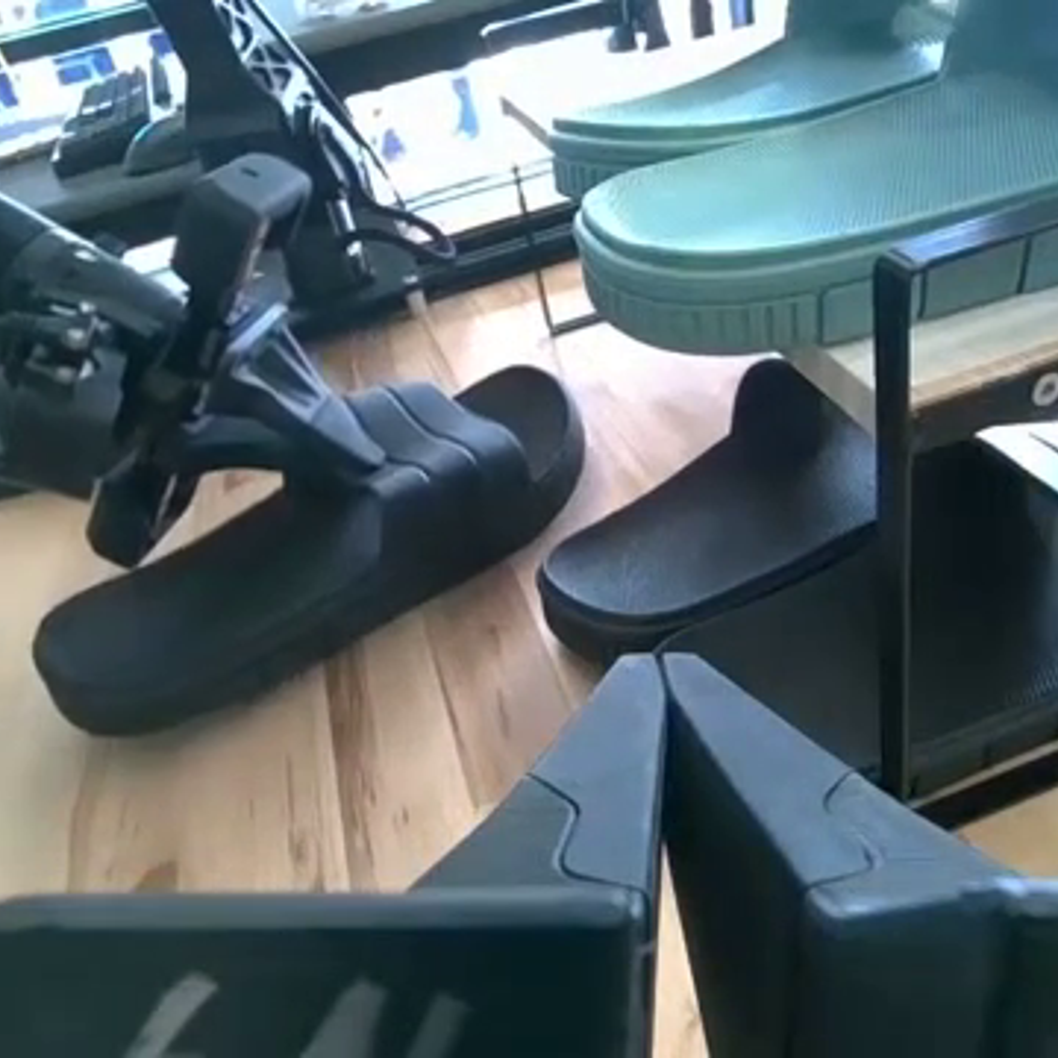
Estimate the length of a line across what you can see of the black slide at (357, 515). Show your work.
Physical span ≈ 25.6 cm
Edge pixels: (47, 686), (567, 400)
Span in the image = √((567 − 47)² + (686 − 400)²) = 593 px
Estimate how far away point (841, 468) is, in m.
0.390
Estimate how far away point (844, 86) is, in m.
0.309
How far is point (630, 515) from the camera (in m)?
0.389
